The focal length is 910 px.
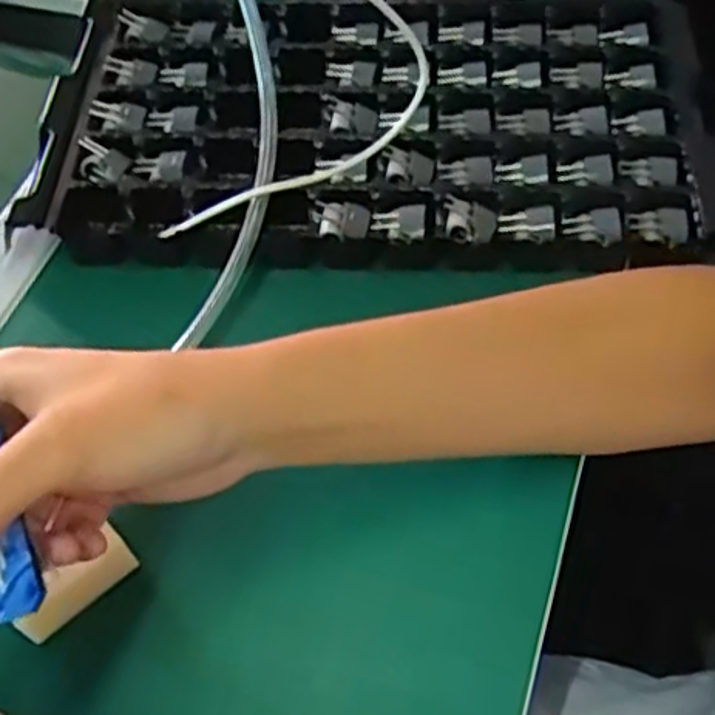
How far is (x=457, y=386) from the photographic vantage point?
0.346 meters

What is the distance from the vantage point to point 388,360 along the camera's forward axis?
1.117 ft

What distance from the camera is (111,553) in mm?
392

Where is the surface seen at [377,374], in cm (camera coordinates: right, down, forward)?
(0.8, 0.6, 33.9)

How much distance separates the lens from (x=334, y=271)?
1.569 ft

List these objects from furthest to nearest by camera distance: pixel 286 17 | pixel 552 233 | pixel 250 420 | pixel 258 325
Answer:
pixel 286 17, pixel 258 325, pixel 552 233, pixel 250 420

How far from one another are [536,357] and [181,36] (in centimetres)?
33.1

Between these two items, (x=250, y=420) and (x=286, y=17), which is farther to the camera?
(x=286, y=17)

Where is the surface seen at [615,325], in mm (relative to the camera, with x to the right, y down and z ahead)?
(107, -14, 369)

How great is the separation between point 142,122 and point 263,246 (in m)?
0.114

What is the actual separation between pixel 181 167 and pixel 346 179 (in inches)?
3.59

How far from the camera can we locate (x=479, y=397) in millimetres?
350

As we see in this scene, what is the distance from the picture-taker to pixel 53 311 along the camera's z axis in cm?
48.4

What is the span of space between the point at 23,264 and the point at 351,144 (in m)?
0.182

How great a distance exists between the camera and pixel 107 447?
0.990 ft

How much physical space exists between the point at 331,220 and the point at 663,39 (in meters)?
0.230

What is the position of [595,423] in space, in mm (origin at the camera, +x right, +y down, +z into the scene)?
(99, 28, 371)

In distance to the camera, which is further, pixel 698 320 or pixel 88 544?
pixel 698 320

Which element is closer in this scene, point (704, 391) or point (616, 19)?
point (704, 391)

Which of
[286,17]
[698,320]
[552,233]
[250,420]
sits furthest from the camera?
[286,17]

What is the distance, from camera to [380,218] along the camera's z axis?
47.0 centimetres

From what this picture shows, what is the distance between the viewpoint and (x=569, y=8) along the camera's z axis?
0.542 m
